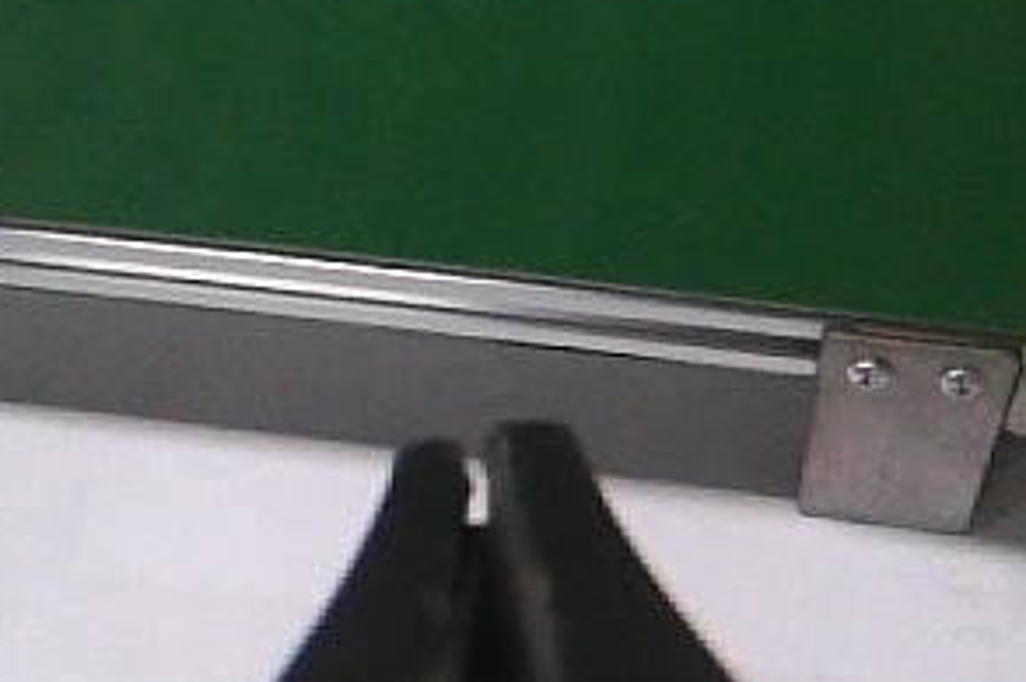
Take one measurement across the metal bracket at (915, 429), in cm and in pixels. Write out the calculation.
Actual size ≈ 3.1 cm
Edges: (818, 416), (995, 441)
Size in pixels = sqrt((995 - 818)^2 + (441 - 416)^2) = 179 px
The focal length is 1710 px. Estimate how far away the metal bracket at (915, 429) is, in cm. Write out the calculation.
Distance = focal length * actual size / size in pixels = 1710 * 3.1 / 179 = 29.6 cm
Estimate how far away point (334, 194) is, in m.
0.322
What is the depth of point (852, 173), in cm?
31.7
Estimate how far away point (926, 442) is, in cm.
31.6
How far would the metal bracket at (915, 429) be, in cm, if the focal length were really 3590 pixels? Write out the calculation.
Distance = focal length * actual size / size in pixels = 3590 * 3.1 / 179 = 62.2 cm
